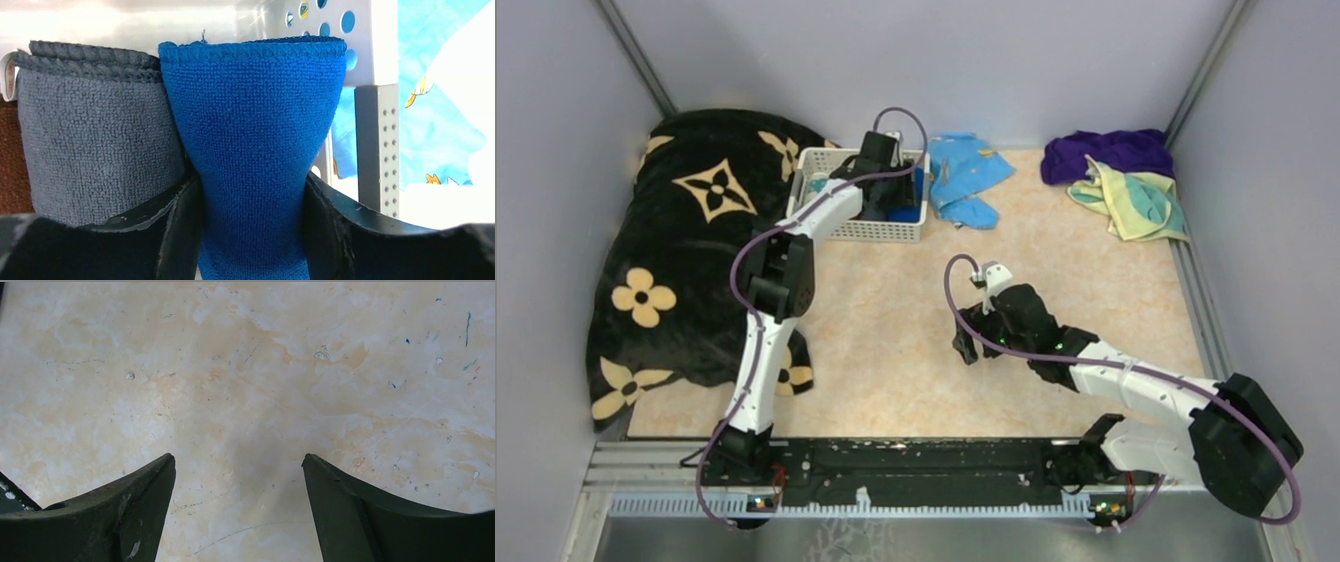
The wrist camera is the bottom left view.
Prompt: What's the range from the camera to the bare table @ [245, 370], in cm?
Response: 21.1cm

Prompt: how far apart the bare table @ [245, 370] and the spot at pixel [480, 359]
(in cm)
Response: 17.0cm

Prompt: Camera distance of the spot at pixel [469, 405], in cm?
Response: 17.7cm

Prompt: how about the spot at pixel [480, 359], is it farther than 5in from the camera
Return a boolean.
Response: true

